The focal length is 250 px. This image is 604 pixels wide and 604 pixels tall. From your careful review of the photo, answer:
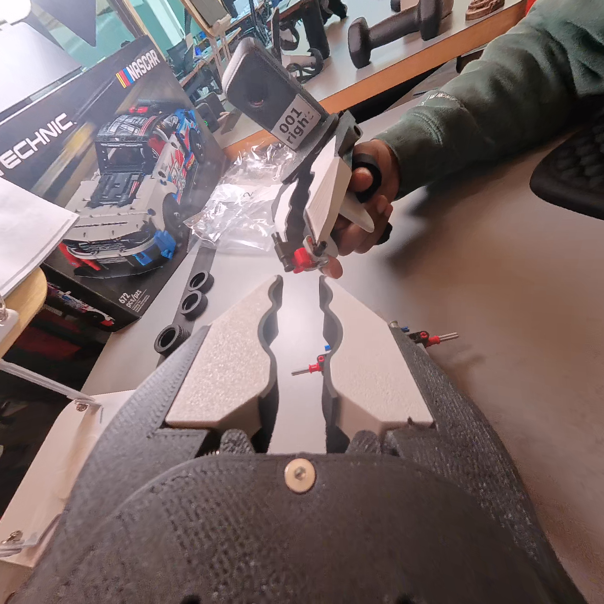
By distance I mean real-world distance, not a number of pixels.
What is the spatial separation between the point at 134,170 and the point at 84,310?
23.3cm

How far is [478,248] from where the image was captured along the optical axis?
0.26 meters

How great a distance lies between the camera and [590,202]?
0.22 metres

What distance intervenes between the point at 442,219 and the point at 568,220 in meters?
0.10

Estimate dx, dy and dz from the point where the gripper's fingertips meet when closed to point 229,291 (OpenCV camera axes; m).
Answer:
(-0.109, -0.001, 0.226)

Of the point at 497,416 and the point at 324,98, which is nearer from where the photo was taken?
the point at 497,416

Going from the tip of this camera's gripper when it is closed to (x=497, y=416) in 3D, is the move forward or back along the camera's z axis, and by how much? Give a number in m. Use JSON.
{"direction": "forward", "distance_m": 0.024}

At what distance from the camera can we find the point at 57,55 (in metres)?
0.38

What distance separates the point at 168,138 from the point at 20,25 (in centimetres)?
21.6

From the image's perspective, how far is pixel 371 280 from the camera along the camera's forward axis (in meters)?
0.29

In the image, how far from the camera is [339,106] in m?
0.50

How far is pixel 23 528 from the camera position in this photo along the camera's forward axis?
0.907 feet

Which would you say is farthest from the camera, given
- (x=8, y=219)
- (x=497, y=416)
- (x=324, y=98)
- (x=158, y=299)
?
(x=324, y=98)

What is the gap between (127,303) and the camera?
0.42m

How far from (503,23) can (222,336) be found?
648 millimetres

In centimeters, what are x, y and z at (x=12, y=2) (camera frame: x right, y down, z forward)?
(-39.6, -41.0, 34.7)

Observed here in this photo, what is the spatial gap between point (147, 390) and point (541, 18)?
0.45 metres

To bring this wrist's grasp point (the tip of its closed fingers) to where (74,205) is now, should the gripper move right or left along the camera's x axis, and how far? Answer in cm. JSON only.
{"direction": "left", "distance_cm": 31.2}

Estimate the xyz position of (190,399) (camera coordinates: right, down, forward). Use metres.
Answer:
(-0.030, 0.026, 0.069)

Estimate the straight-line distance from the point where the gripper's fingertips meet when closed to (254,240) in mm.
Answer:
275

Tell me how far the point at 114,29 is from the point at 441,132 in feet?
18.76

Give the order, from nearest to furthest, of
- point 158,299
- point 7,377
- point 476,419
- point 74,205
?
point 476,419, point 74,205, point 158,299, point 7,377

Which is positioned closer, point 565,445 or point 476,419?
point 476,419

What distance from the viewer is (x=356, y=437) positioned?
60mm

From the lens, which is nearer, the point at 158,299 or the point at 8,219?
the point at 8,219

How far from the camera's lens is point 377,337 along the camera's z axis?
0.09 metres

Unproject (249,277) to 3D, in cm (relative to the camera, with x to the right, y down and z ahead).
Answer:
(-7.9, -3.6, 37.8)
